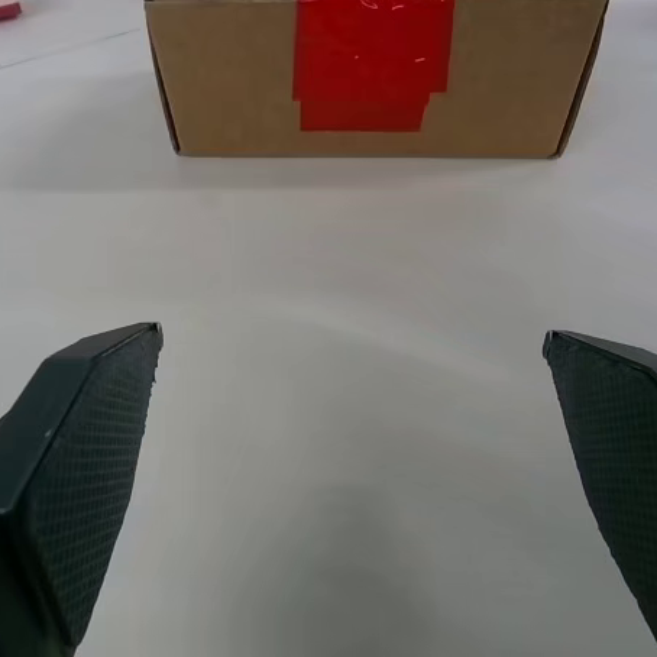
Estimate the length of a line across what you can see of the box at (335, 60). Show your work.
Physical size ≈ 15.8 cm
Edge pixels: (154, 60), (594, 60)
Size in pixels = 594 − 154 = 440 px
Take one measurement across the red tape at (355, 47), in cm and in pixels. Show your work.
Physical size ≈ 5.4 cm
Edge pixels: (295, 47), (449, 47)
Size in pixels = 449 − 295 = 154 px
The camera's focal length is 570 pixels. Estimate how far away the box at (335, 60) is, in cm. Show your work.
Distance = focal length × physical size / size in pixels = 570 × 15.8 / 440 = 20.5 cm
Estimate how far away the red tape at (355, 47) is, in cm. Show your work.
Distance = focal length × physical size / size in pixels = 570 × 5.4 / 154 = 20.0 cm
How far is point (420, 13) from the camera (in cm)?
19.2
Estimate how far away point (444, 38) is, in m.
0.197
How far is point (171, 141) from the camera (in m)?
0.252
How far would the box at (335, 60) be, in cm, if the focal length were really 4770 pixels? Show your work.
Distance = focal length × physical size / size in pixels = 4770 × 15.8 / 440 = 171.3 cm
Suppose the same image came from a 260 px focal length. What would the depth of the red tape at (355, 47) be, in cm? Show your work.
Distance = focal length × physical size / size in pixels = 260 × 5.4 / 154 = 9.1 cm
